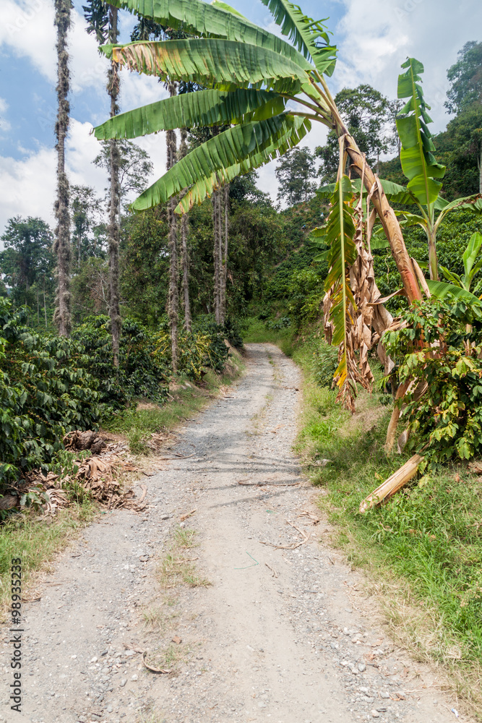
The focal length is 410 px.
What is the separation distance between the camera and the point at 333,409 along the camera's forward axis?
942cm

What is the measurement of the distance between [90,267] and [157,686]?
26.8m

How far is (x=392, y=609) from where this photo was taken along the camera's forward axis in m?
3.39

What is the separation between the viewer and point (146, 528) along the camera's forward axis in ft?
17.0

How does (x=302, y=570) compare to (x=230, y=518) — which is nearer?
(x=302, y=570)

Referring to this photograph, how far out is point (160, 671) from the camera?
115 inches

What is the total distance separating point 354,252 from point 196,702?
4.73 metres

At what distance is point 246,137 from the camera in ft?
19.0

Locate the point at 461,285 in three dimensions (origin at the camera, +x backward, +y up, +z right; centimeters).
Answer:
(-572, 107, 309)

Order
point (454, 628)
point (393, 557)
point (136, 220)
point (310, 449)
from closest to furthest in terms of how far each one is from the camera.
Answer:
point (454, 628) → point (393, 557) → point (310, 449) → point (136, 220)

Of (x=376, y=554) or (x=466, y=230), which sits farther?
(x=466, y=230)

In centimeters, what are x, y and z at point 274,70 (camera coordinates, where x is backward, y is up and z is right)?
(-495, 352, 41)

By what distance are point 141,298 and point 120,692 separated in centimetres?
1943

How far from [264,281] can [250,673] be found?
25.4 meters

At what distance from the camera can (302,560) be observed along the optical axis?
4.39m

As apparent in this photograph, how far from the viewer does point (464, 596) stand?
10.6 feet

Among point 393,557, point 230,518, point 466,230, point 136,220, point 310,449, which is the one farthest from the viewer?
point 136,220

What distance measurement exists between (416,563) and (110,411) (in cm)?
655

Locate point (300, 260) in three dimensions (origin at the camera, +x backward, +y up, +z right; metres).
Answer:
(-36.81, 9.08, 5.40)

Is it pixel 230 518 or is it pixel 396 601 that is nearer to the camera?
pixel 396 601

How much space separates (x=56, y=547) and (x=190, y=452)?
3587mm

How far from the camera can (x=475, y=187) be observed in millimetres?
29109

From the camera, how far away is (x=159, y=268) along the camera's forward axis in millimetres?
20578
